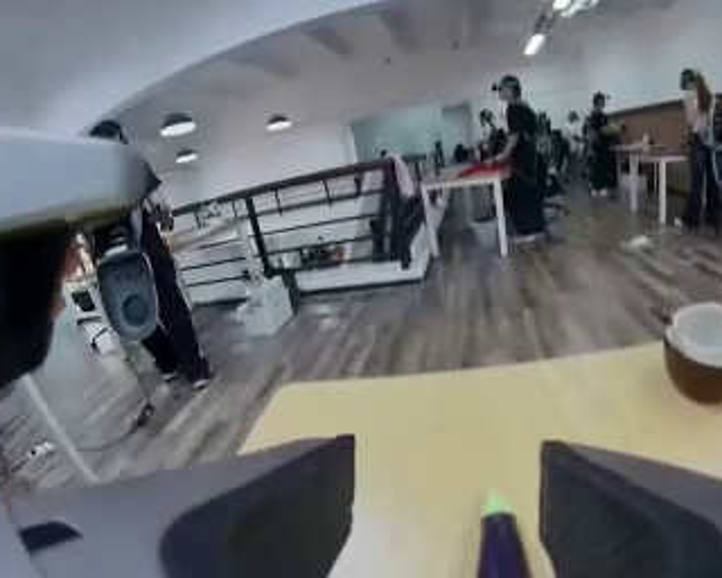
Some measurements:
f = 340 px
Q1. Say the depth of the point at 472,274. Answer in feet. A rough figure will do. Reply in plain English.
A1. I'd say 9 feet.

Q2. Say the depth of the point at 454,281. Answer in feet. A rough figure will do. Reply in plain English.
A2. I'd say 9 feet.

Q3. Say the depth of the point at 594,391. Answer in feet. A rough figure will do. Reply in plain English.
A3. I'd say 1 foot.

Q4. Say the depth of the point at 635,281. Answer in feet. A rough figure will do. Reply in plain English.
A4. I'd say 6 feet.

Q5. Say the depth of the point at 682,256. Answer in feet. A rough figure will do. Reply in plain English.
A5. I'd say 6 feet.

